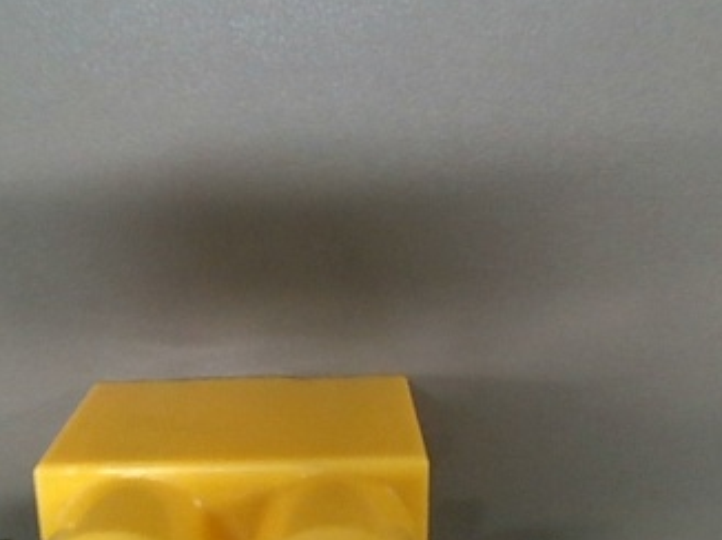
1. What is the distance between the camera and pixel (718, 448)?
17.6 centimeters
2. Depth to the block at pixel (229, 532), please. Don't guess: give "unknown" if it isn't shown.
14.2 centimeters
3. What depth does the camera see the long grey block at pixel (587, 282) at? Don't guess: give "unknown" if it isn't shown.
unknown
